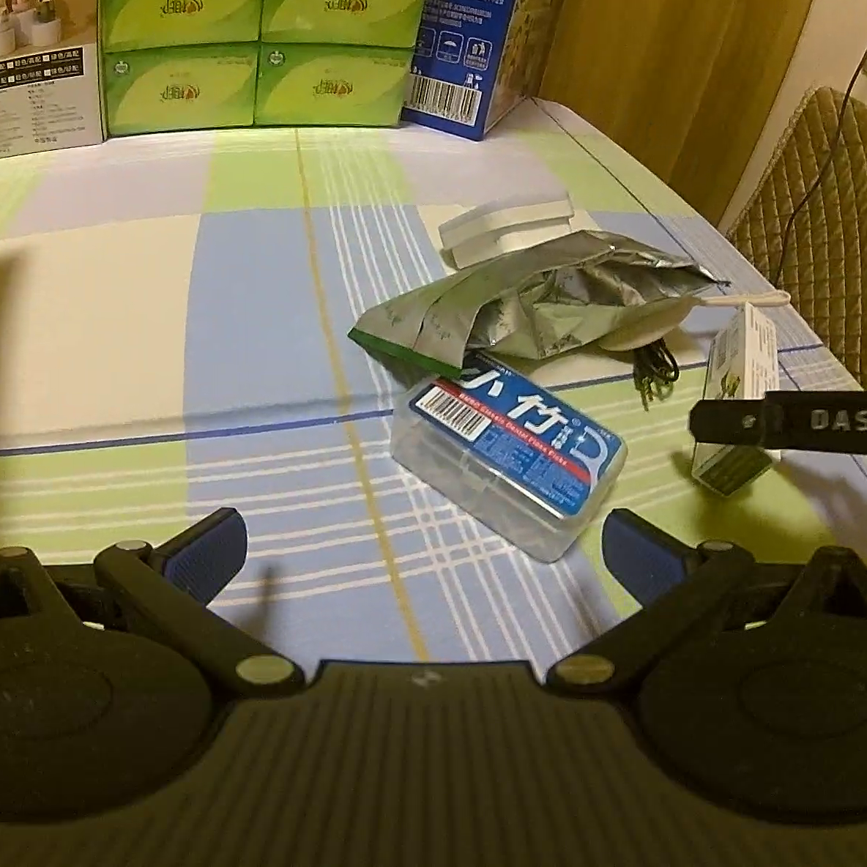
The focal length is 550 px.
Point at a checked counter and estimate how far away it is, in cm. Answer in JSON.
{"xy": [93, 326], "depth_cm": 23.7}
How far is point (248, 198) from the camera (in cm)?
34.0
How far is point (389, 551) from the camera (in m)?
0.19
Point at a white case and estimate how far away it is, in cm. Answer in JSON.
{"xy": [507, 227], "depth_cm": 27.1}
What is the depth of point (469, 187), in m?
0.40
